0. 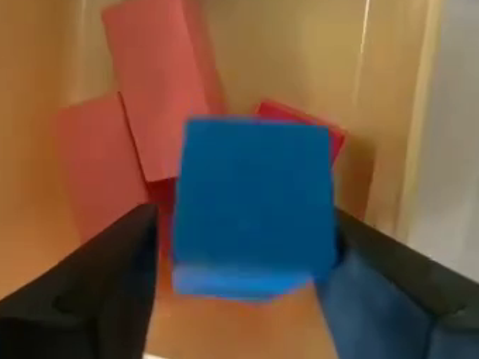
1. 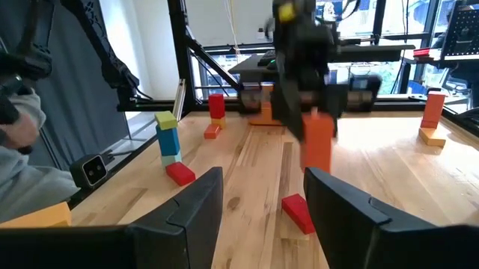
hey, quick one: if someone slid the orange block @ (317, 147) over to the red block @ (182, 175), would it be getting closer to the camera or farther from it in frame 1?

Farther.

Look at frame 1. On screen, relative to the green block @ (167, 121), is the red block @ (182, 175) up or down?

Down.

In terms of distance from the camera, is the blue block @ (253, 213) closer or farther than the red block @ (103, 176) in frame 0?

Closer.

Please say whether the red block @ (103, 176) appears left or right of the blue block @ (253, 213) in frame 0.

Left.

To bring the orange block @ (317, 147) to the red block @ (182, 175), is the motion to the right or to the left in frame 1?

Left.

